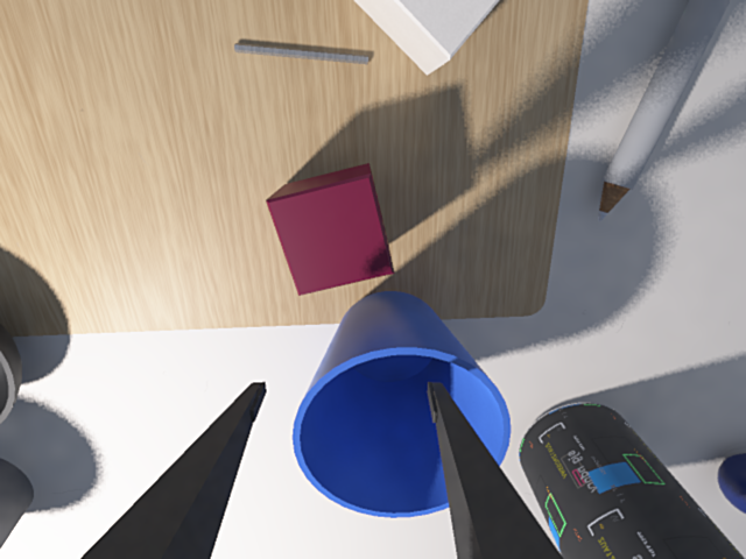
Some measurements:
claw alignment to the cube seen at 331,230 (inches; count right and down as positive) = (-0.3, -1.9)
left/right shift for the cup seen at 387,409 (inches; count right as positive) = +0.7
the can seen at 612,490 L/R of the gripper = right
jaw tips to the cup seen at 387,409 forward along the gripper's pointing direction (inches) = 2.4
